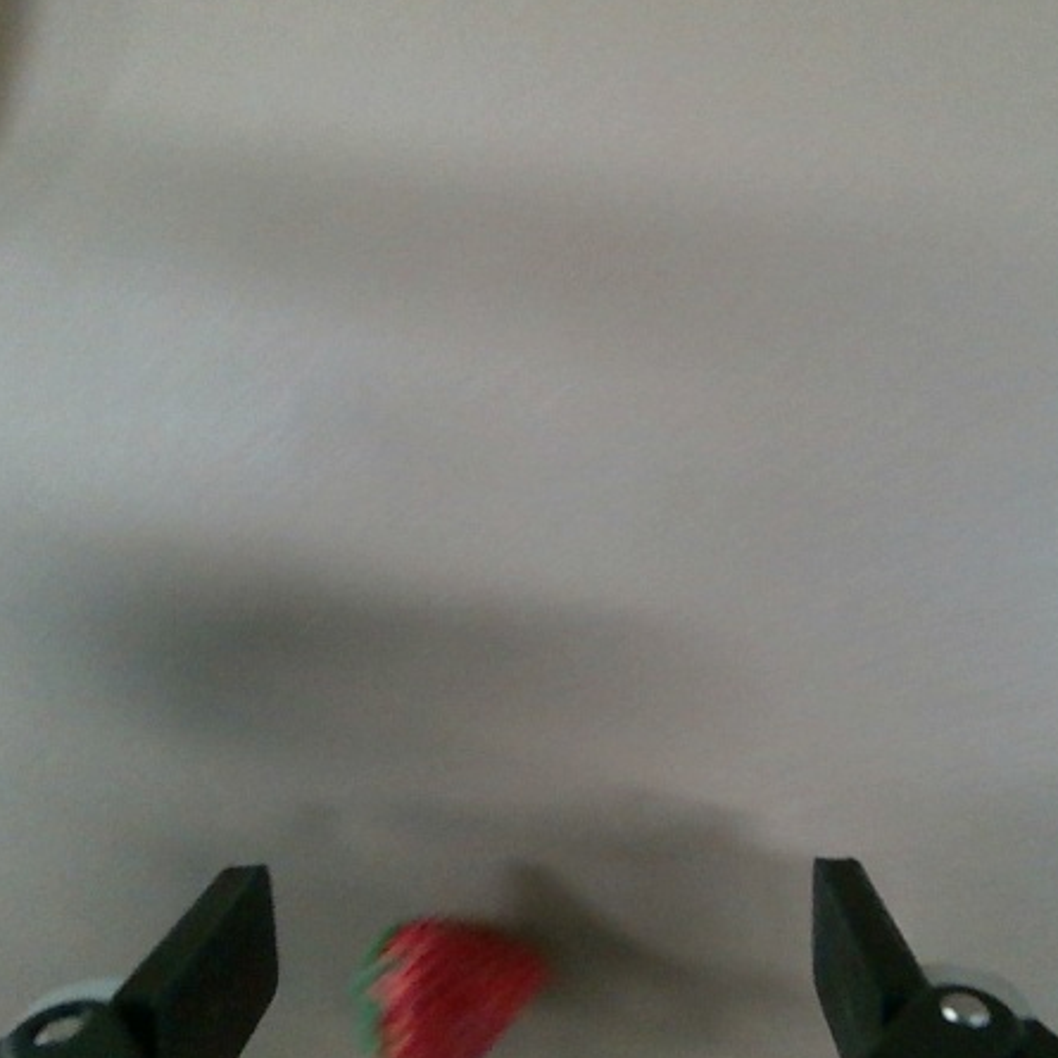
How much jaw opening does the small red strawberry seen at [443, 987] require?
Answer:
Something like 3.1 cm.
